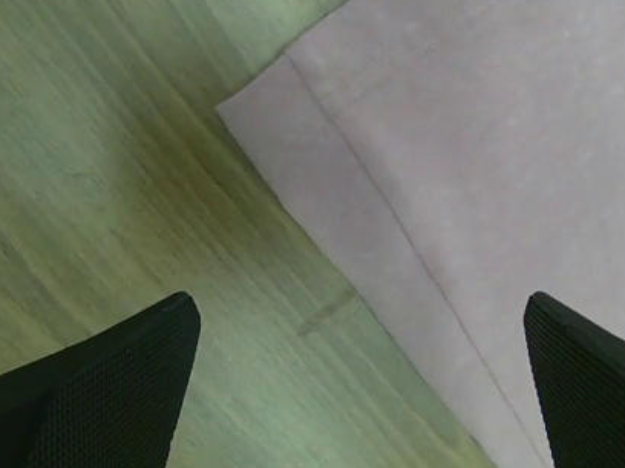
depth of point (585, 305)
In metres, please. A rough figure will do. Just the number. 0.22
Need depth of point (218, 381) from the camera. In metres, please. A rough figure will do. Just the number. 0.20
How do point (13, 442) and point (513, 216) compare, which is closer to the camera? point (13, 442)
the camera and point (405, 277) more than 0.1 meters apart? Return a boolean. True
